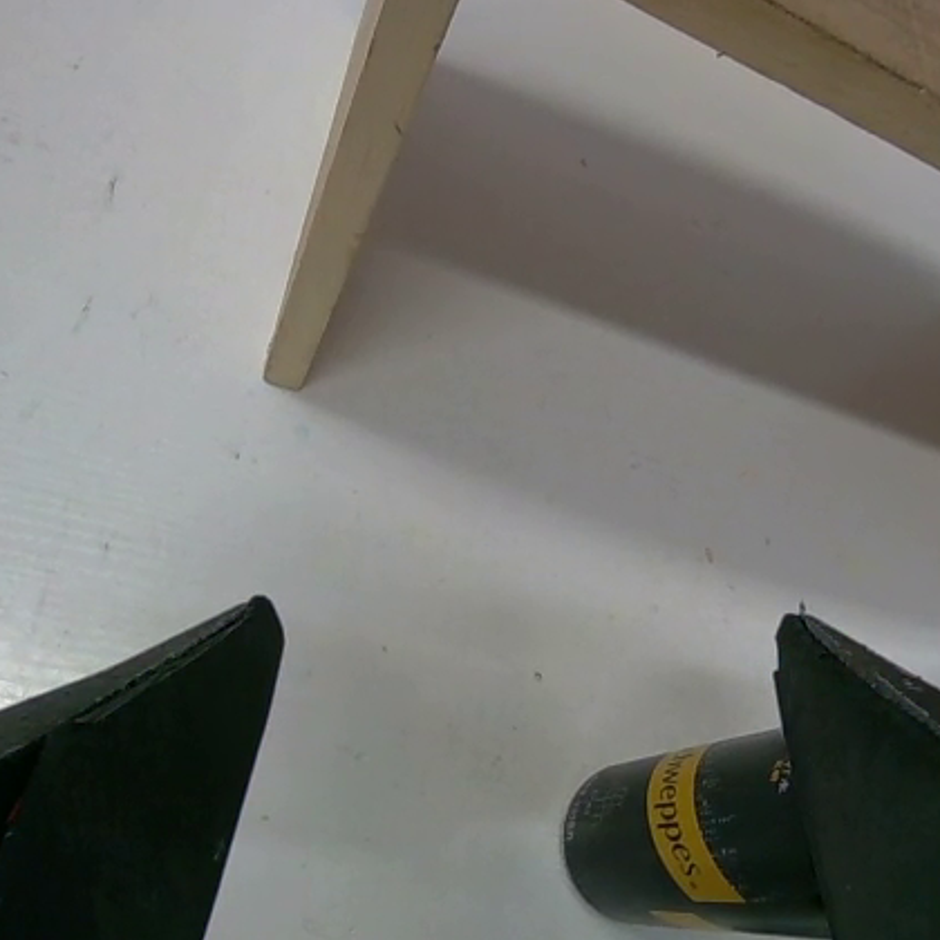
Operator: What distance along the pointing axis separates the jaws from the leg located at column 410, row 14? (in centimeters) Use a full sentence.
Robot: Projected onto the approach axis, the distance from the fingertips to the leg located at column 410, row 14 comes to 12.6 cm.
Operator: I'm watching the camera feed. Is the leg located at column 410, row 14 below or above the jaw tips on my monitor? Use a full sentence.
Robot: The leg located at column 410, row 14 appears above the jaw tips in the shot.
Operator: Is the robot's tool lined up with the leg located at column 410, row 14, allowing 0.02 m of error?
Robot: No
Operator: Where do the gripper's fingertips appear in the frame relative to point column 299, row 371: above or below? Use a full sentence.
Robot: The gripper's fingertips appear below point column 299, row 371 in the frame.
